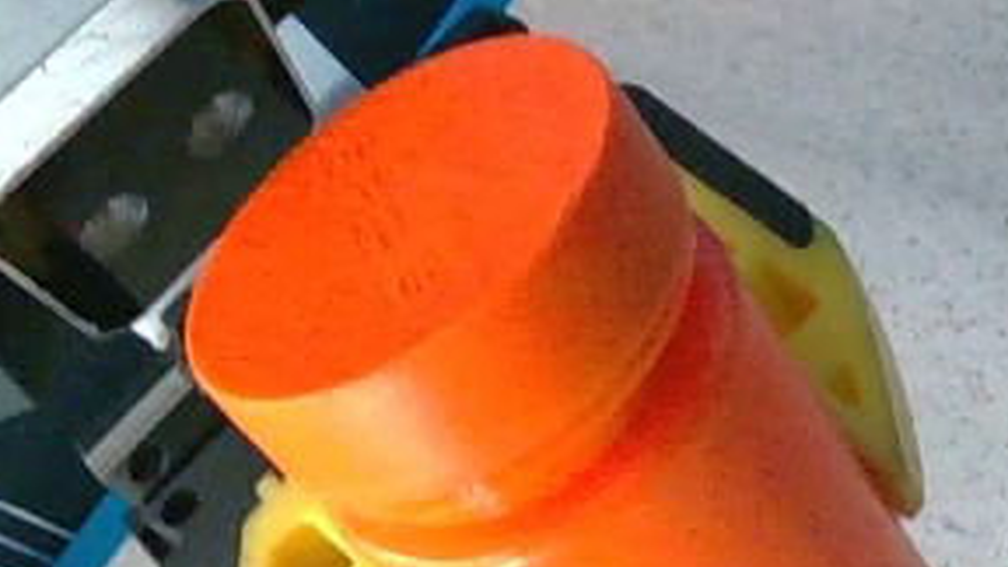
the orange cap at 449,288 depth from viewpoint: 113 millimeters
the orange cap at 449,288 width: 44 millimeters
